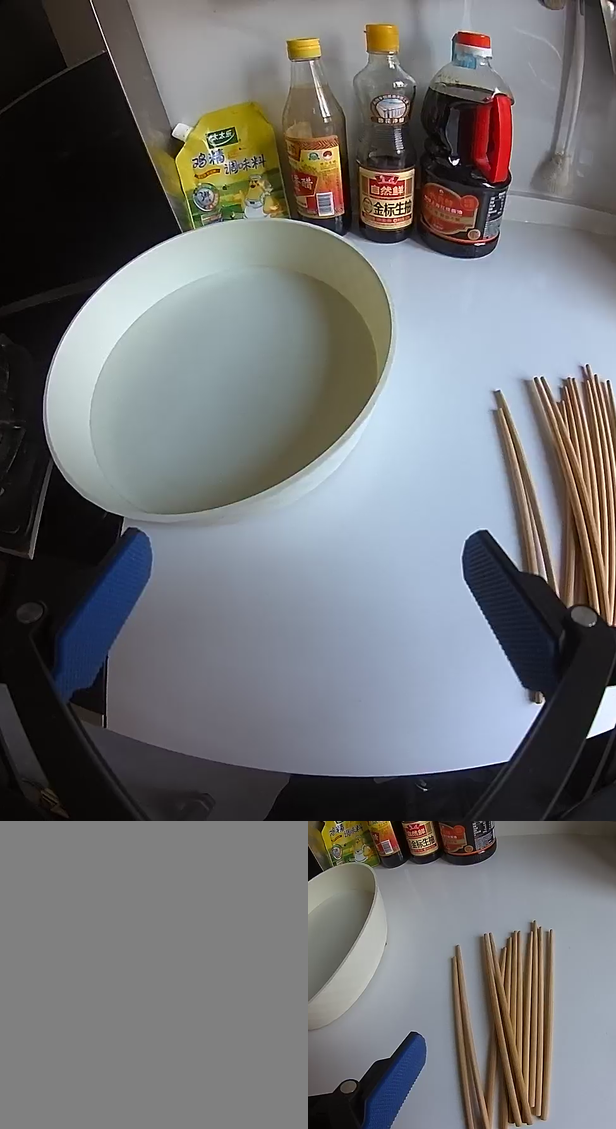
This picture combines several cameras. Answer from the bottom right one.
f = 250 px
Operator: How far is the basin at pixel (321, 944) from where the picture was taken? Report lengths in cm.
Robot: ~37.3 cm
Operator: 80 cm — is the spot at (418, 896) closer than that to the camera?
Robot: Yes
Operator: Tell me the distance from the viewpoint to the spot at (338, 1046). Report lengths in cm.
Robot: ~30.1 cm
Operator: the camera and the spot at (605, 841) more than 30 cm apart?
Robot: Yes
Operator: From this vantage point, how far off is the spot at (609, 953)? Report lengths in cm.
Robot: ~28.2 cm
